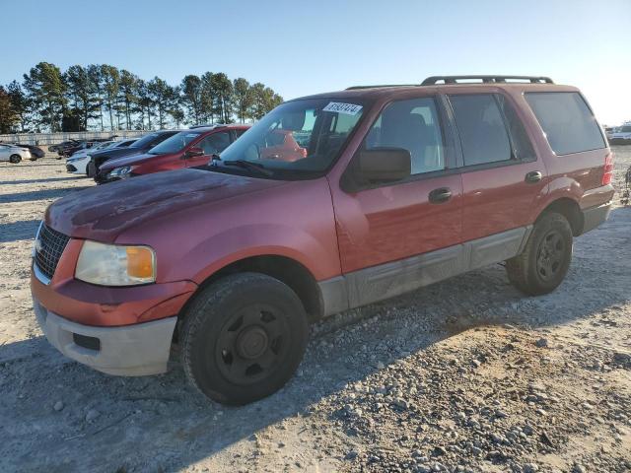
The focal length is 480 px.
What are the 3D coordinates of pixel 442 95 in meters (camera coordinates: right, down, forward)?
(1.01, -1.13, 3.81)

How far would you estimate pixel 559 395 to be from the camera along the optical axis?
116 inches

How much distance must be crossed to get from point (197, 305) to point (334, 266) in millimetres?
935

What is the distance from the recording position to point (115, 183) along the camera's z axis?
143 inches

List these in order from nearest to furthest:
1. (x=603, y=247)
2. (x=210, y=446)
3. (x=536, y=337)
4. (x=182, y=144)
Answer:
1. (x=210, y=446)
2. (x=536, y=337)
3. (x=603, y=247)
4. (x=182, y=144)

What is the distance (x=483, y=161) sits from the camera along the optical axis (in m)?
3.93

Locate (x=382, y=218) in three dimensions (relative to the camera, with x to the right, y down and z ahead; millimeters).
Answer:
(456, -125, 3285)

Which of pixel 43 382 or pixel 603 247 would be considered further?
pixel 603 247

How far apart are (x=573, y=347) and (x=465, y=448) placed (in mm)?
1584

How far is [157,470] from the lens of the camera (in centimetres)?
245

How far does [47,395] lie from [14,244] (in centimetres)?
515

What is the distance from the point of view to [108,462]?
251 cm

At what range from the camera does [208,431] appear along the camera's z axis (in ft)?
9.02

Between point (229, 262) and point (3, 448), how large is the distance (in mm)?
1597

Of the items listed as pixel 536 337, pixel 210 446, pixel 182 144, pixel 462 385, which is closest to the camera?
pixel 210 446

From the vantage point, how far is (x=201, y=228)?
2658mm

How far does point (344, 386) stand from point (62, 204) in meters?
2.26

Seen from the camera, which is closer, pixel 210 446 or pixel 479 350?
pixel 210 446

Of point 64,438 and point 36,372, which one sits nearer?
point 64,438

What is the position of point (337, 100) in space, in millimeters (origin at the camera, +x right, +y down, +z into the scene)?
(170, -1045, 3666)

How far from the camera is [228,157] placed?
3.93 metres

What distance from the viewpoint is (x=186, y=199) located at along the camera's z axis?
2.88m

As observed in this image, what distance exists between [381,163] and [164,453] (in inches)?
82.7
